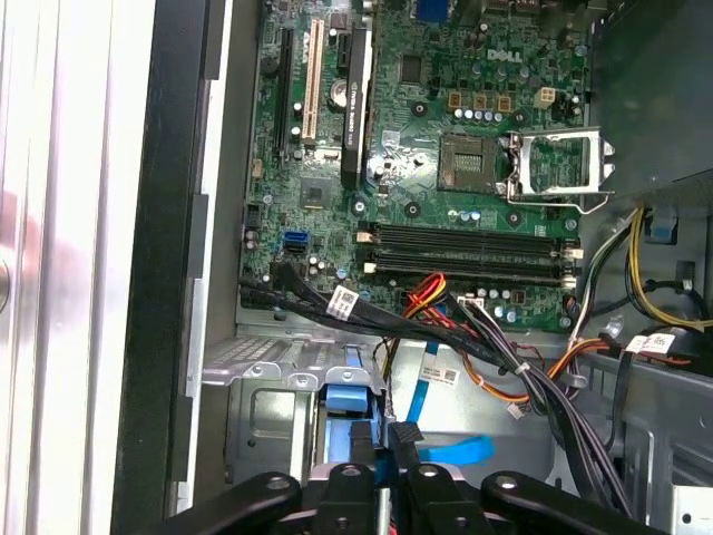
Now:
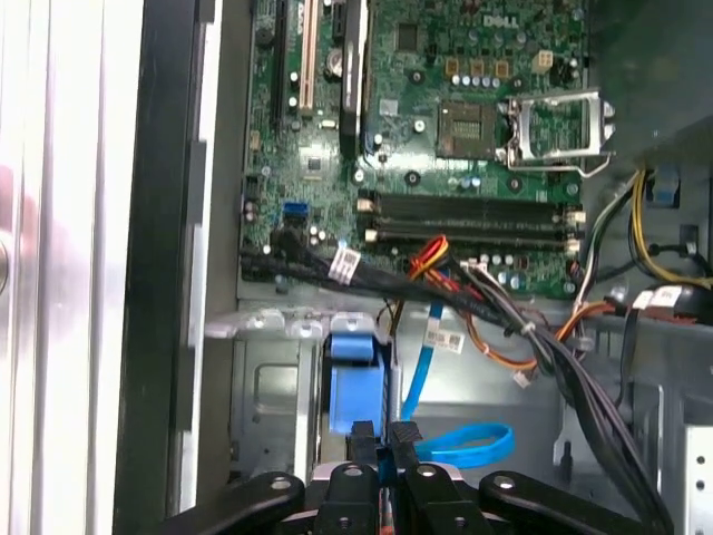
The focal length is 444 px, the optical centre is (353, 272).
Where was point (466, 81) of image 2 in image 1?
[468, 115]
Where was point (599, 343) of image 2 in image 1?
[593, 380]
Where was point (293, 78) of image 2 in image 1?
[297, 107]
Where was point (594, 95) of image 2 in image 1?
[595, 133]
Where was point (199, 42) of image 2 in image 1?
[204, 98]
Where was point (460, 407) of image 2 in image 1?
[455, 436]
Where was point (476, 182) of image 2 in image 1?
[475, 215]
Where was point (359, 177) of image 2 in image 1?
[359, 208]
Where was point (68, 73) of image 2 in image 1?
[74, 94]
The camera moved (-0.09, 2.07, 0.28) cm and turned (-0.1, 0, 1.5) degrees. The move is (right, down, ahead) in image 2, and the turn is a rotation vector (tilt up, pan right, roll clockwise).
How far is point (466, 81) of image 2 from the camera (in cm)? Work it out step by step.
In image 1: (468, 115)
Lens distortion: small
With the camera's turn undone = (468, 115) rotated by (0.1, 0, -1.5) degrees = (464, 111)
Shift in y = 111 − 81 = 30 px
Pixels from centre = 111 − 272 = -161 px
Depth = (focal length × move down − pixels from centre × move ahead) ÷ shift = (444 × 2.07 − (-161) × 0.28) ÷ 30 = (919.08 − (-45.08)) ÷ 30 = 964.16 ÷ 30 = 32.1 cm
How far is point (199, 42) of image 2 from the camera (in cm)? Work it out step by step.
In image 1: (204, 98)
Lens distortion: small
With the camera's turn undone = (204, 98) rotated by (0.1, 0, -1.5) degrees = (199, 101)
Shift in y = 101 − 42 = 59 px
Pixels from centre = 101 − 272 = -171 px
Depth = (focal length × move down − pixels from centre × move ahead) ÷ shift = (444 × 2.07 − (-171) × 0.28) ÷ 59 = (919.08 − (-47.88)) ÷ 59 = 966.96 ÷ 59 = 16.4 cm
